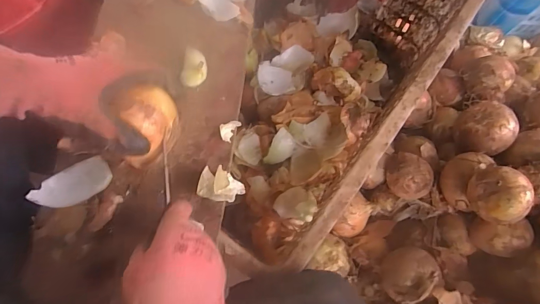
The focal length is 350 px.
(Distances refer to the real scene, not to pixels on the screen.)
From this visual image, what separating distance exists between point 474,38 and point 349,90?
0.31 meters

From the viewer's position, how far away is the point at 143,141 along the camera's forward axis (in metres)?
0.32

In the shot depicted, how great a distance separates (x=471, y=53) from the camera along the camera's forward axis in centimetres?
69.5

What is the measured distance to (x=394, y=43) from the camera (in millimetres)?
706

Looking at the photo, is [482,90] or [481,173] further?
[482,90]

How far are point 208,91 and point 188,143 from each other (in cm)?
6.9

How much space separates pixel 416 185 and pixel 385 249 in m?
0.12

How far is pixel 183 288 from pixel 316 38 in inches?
21.62

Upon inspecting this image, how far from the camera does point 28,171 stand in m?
0.40

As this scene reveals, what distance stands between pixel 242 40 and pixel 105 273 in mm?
314

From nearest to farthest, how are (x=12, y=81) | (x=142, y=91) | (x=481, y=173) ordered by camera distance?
(x=12, y=81)
(x=142, y=91)
(x=481, y=173)

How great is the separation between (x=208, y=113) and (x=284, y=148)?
17.3 cm

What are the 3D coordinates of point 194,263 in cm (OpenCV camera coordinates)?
(-5.7, 8.5, 26.7)

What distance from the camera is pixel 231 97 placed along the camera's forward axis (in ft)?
1.39

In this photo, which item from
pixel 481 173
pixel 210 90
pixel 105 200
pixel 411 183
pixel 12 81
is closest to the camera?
pixel 12 81

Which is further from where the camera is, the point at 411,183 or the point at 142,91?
the point at 411,183

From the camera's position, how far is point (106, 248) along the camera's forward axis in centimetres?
37.4

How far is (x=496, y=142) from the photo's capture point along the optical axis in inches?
22.44

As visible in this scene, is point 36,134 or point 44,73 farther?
point 36,134

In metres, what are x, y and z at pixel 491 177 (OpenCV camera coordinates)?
(0.315, 0.036, 0.497)

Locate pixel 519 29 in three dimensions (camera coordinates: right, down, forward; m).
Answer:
(0.527, -0.259, 0.737)

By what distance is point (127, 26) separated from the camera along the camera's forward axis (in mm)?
455

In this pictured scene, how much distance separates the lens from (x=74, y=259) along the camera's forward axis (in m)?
0.37
